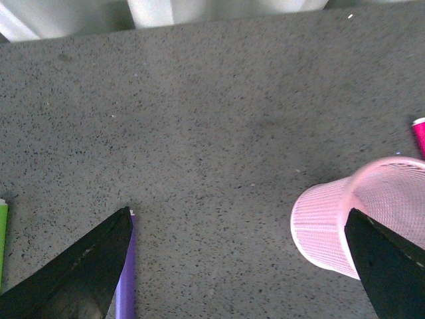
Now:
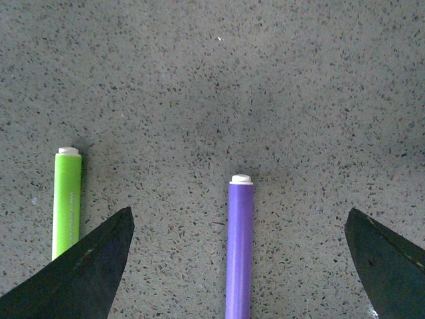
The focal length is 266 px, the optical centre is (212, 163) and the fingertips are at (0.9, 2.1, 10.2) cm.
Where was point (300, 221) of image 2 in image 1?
[171, 239]
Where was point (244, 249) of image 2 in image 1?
[128, 263]
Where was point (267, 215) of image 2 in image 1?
[147, 237]
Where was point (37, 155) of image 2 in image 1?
out of view
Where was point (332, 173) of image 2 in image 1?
[192, 203]
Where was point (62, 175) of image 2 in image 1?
out of view
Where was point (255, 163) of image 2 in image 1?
[138, 200]
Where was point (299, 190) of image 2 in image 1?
[169, 217]
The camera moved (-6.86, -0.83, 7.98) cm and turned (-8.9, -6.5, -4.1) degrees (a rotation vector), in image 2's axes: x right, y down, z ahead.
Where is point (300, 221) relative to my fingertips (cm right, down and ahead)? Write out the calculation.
Same point in image 1: (171, 239)
Lens distortion: small
With the camera's turn undone = (171, 239) rotated by (8.9, 6.5, 4.1) degrees = (199, 193)
Disparity in x = 199 − 300 = -101 px
Pixels from centre = 199 − 212 = -13 px
Depth = (focal length × move right − pixels from centre × move ahead) ÷ disparity = (266 × (-6.86) − (-13) × 7.98) ÷ (-101) = (-1824.76 − (-103.74)) ÷ (-101) = -1721.02 ÷ (-101) = 17.0 cm
Right of the camera = (x − centre x) × depth ÷ focal length = (300 − 212) × 17.0 ÷ 266 = 5.6 cm
Down from the camera = (y − centre y) × depth ÷ focal length = (221 − 163) × 17.0 ÷ 266 = 3.7 cm
From the fingertips = (right, down, depth) − fingertips = (5.6, 3.7, 17.0) − (0.9, 2.1, 10.2) = (4.7, 1.6, 6.8) cm
Between the fingers? no
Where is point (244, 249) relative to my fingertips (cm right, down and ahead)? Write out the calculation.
Same point in image 1: (128, 263)
Lens distortion: small
With the camera's turn undone = (128, 263) rotated by (8.9, 6.5, 4.1) degrees = (158, 211)
Disparity in x = 158 − 244 = -86 px
Pixels from centre = 158 − 212 = -54 px
Depth = (focal length × move right − pixels from centre × move ahead) ÷ disparity = (266 × (-6.86) − (-54) × 7.98) ÷ (-86) = (-1824.76 − (-430.92)) ÷ (-86) = -1393.84 ÷ (-86) = 16.2 cm
Right of the camera = (x − centre x) × depth ÷ focal length = (244 − 212) × 16.2 ÷ 266 = 1.9 cm
Down from the camera = (y − centre y) × depth ÷ focal length = (249 − 163) × 16.2 ÷ 266 = 5.2 cm
From the fingertips = (right, down, depth) − fingertips = (1.9, 5.2, 16.2) − (0.9, 2.1, 10.2) = (1.0, 3.1, 6.0) cm
Between the fingers? no
